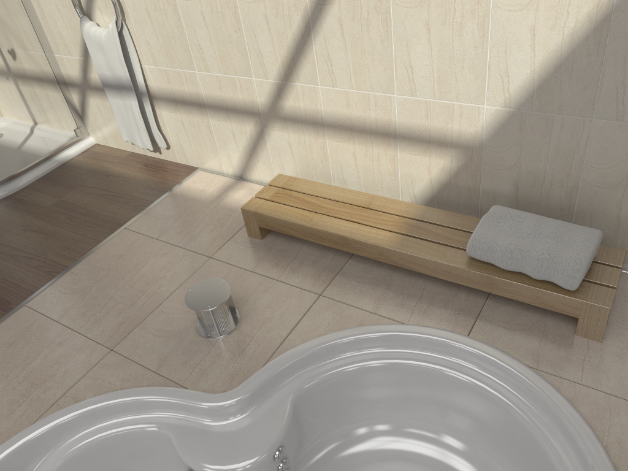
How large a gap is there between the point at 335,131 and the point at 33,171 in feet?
5.55

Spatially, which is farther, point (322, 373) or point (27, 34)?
point (27, 34)

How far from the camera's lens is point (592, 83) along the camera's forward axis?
147 cm

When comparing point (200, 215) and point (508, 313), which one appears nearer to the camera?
point (508, 313)

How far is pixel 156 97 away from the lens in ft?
8.26

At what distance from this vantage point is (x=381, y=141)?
77.6 inches

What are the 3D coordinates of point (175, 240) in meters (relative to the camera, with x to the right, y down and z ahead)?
(-0.56, 0.02, 2.21)

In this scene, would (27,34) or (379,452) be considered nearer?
(379,452)

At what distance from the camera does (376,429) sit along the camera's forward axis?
1806 mm

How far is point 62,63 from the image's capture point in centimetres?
276

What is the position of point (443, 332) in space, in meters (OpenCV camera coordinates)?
(0.38, 0.29, 1.62)

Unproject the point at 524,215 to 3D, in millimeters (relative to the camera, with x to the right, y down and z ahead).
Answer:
(643, -61, 1659)

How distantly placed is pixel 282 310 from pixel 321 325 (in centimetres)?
15

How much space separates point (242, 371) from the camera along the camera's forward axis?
163cm

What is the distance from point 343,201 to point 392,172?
213 mm

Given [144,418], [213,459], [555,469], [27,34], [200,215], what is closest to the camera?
[555,469]

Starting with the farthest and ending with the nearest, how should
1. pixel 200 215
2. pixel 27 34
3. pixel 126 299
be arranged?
pixel 27 34
pixel 200 215
pixel 126 299

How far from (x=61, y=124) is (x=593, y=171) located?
2.53 m

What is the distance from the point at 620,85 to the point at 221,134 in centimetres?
157

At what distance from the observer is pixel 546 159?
65.7 inches

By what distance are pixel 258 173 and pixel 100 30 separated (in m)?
0.92

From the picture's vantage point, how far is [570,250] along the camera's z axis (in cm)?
152

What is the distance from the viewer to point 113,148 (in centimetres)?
296
